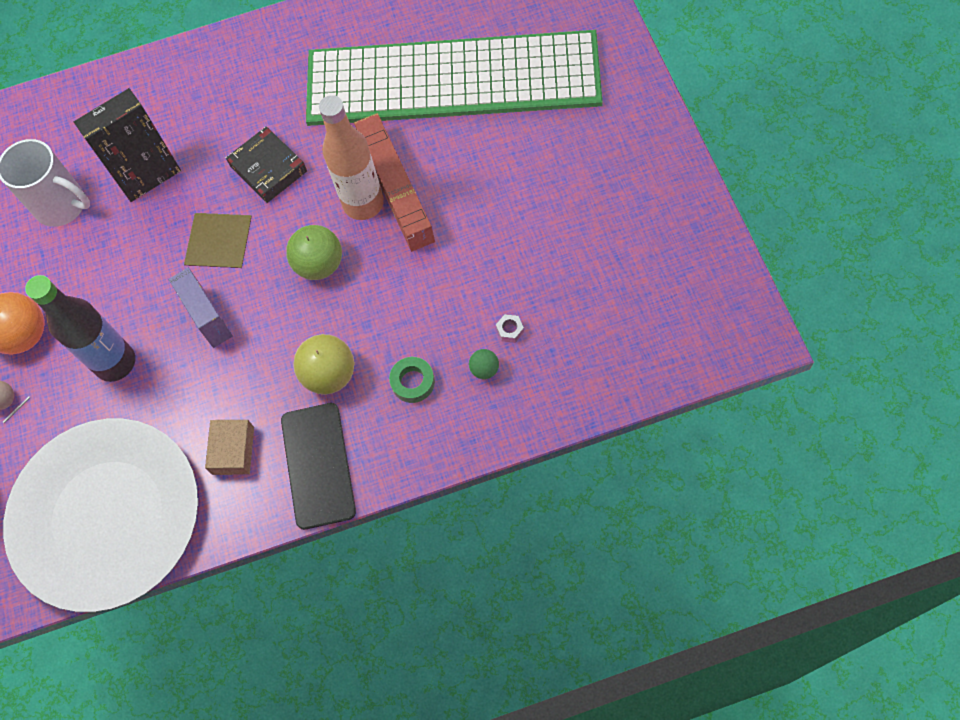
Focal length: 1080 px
Relative to the camera, the plate seen at (100, 515) sits at a depth of 1.39 m.
Of the spot at (638, 5) and the bottle seen at (349, 162), the shallower in depth is the bottle seen at (349, 162).
As the crow flies, the bottle seen at (349, 162) to the spot at (456, 41) is 0.34 m.
Between the spot at (156, 454) and the spot at (658, 27), the one that comes first in depth is the spot at (156, 454).
The camera depth at the spot at (456, 41) is 1.62 m.
The box seen at (266, 164) has a depth from the camera of 1.55 m.
Judging by eye, the spot at (86, 445) is 1.42 m from the camera.
